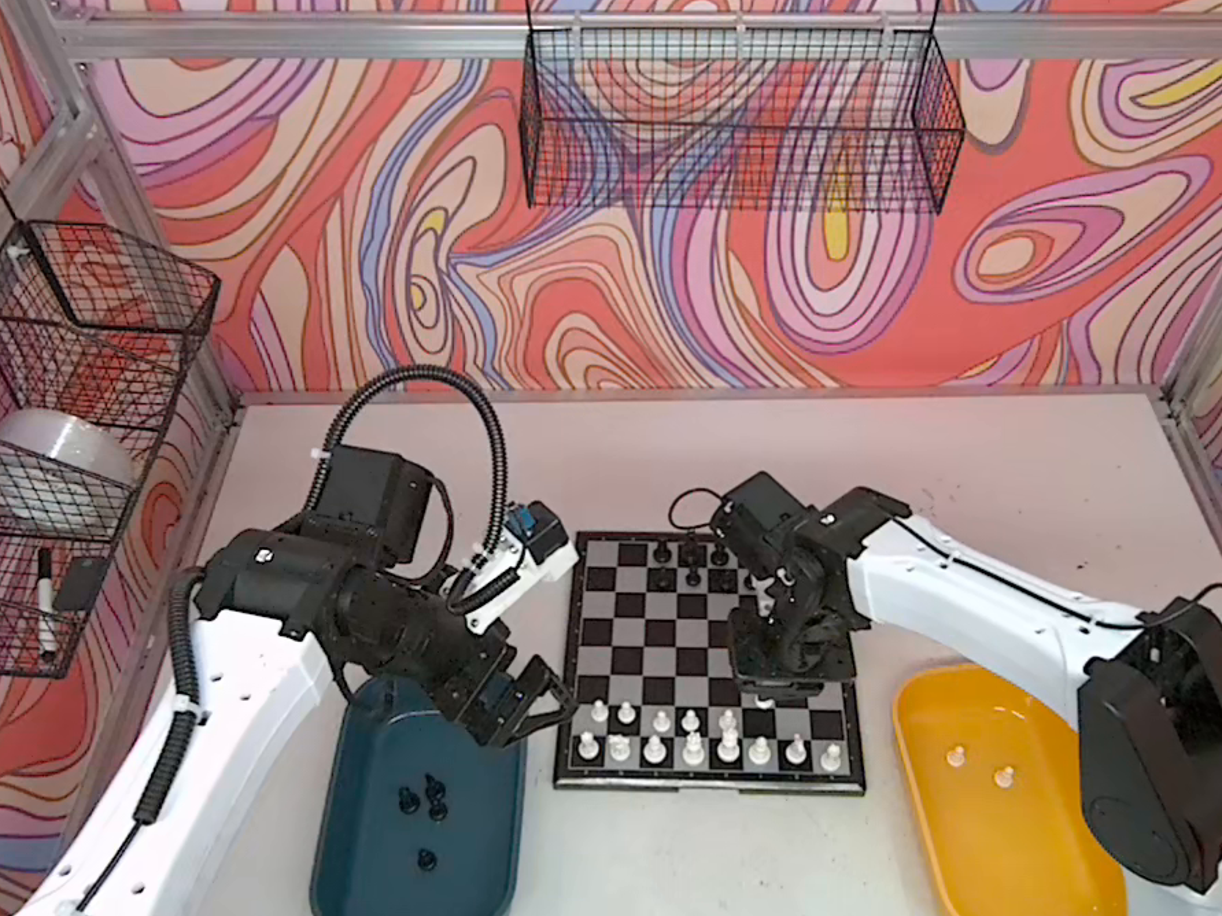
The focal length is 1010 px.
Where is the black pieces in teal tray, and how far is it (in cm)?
(436, 800), 89.2 cm
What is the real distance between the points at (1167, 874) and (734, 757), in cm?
43.8
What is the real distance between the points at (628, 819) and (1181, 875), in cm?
49.9
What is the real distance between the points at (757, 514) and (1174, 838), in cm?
34.7
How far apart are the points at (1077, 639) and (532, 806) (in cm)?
54.9
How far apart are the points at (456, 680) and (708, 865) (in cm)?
33.9
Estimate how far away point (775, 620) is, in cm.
78.7
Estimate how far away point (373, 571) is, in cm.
55.7
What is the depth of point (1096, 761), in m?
0.53
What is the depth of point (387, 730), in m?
0.94
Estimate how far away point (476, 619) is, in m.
0.67
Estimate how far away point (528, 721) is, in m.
0.69
